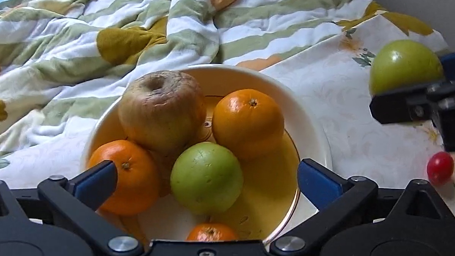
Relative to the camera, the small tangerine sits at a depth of 164 millimeters.
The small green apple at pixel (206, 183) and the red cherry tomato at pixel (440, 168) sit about 212 millimeters from each other.
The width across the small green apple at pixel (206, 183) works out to 46 millimeters.
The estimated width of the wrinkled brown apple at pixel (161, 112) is 67 millimeters.
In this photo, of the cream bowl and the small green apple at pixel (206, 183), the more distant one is the cream bowl.
